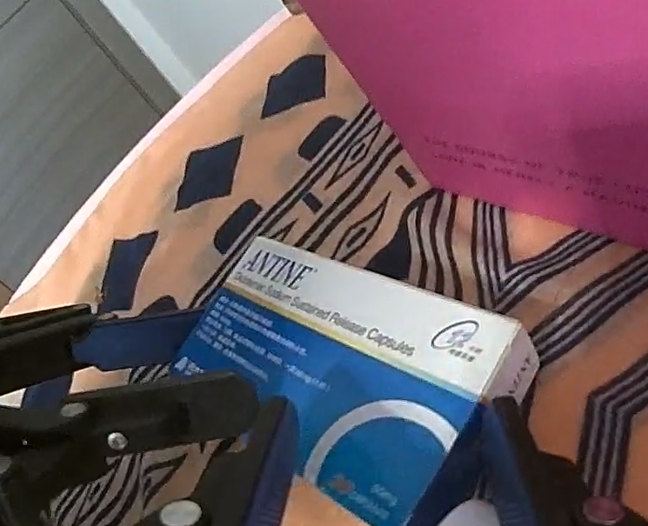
The distance from the camera to the spot at (135, 23) minus the distance to the spot at (643, 382) comes out to one hundred twelve centimetres.
The distance from the camera to the spot at (181, 41) minus the distance to the spot at (446, 384) comes out to one hundred ten centimetres.
The distance from the camera to the spot at (199, 398) minus the distance to the spot at (438, 498) comes out to two centimetres.
A straight line from the spot at (181, 41) to the spot at (438, 498) would be one hundred thirty-two centimetres long.
Relative to the camera, the spot at (482, 397) sits at a depth of eleven centimetres.
The distance separating the spot at (199, 398) and the spot at (446, 384) is roughly six centimetres.
